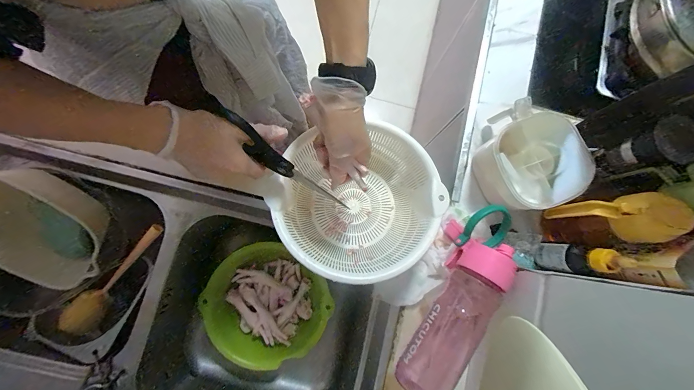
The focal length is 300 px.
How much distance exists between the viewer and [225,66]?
38.6cm

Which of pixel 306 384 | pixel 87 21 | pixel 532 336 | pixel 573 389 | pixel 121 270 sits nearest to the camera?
pixel 573 389

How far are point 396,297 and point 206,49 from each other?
0.44 metres

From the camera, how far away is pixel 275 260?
2.237ft

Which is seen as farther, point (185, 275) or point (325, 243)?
point (185, 275)

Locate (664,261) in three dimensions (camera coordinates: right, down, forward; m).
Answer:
(0.381, 0.079, 0.365)

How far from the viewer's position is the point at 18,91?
279mm

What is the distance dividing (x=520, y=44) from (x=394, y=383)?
2.142 ft

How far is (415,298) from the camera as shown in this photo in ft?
1.62

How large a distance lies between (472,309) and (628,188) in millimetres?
300

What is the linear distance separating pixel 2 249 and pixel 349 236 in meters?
0.61

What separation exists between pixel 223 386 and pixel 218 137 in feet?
1.79

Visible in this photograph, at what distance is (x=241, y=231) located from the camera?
0.64 metres

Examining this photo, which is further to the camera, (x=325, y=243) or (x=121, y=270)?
(x=121, y=270)

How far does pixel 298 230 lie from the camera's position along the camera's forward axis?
479 mm

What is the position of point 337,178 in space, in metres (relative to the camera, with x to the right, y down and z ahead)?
(-0.012, -0.021, 0.390)

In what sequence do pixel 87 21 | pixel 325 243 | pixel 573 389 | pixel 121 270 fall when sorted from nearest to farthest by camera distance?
pixel 573 389
pixel 87 21
pixel 325 243
pixel 121 270

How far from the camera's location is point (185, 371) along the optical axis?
59.2cm

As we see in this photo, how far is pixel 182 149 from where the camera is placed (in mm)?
323

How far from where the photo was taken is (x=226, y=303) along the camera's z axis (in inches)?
24.96

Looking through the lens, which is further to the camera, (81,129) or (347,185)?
(347,185)

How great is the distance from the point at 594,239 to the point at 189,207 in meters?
0.67

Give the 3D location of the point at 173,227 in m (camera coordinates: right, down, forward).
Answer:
(-0.306, 0.057, 0.535)
